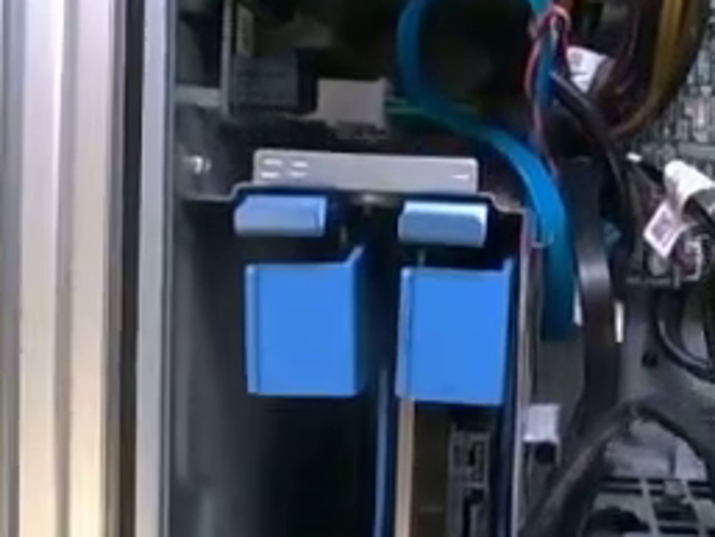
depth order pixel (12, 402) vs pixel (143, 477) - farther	pixel (12, 402)
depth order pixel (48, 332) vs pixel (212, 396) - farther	pixel (48, 332)
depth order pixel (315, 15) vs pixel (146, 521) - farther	pixel (315, 15)
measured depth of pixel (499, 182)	10.0 inches
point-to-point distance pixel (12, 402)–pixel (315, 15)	8.2 inches
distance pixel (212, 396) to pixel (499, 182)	3.2 inches
